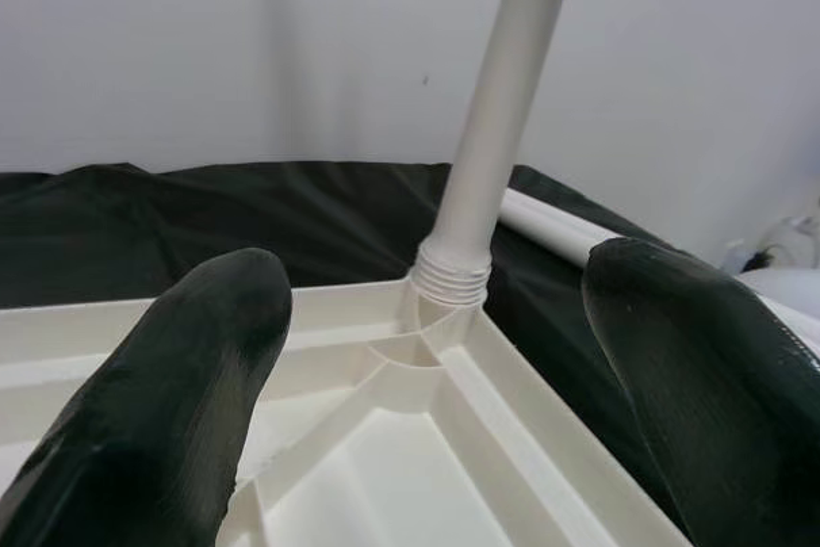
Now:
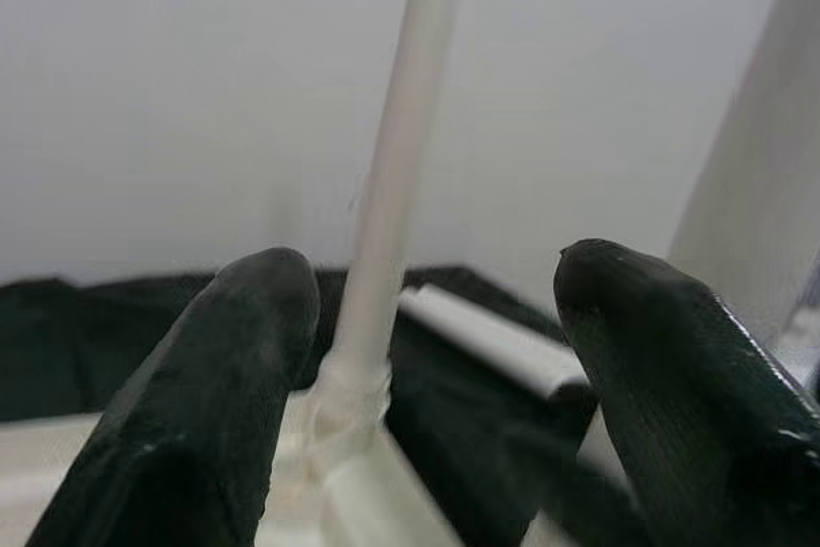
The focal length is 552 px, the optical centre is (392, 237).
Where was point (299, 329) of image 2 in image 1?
on the gripper
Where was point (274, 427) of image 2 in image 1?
on the gripper
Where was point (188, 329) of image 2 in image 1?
on the gripper
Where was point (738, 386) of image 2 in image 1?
on the gripper
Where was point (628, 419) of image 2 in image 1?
on the gripper
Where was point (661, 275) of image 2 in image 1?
on the gripper
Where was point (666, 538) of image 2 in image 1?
on the gripper
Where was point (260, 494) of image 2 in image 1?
on the gripper
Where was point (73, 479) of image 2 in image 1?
on the gripper
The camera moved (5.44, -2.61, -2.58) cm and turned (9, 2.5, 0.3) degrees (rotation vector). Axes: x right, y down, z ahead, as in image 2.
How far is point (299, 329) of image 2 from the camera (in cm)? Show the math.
Match in image 1: it moves with the camera, so can't triangulate
Depth: about 9.0 cm
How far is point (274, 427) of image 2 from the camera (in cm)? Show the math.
Match in image 1: it moves with the camera, so can't triangulate
Depth: about 7.7 cm
